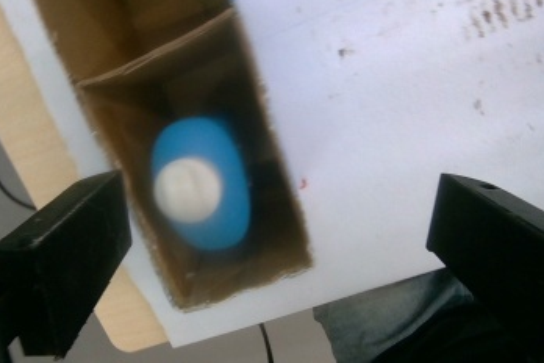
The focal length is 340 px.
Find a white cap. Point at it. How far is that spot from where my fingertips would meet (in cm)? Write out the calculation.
Where the fingertips would meet: at (273, 197), depth ≈ 11.4 cm
White cap: at (186, 182), depth ≈ 16.2 cm
Ahead = object depth - fingertip depth = 16.2 - 11.4 = 4.8 cm
Right of the fingertips ≈ -3.7 cm
Down from the fingertips ≈ -0.4 cm
Straight-line distance = √(ahead² + right² + down²) = √(4.8² + (-3.7)² + (-0.4)²) = 6.1 cm
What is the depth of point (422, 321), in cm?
48.4
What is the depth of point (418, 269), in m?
0.378
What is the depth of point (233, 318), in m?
0.404
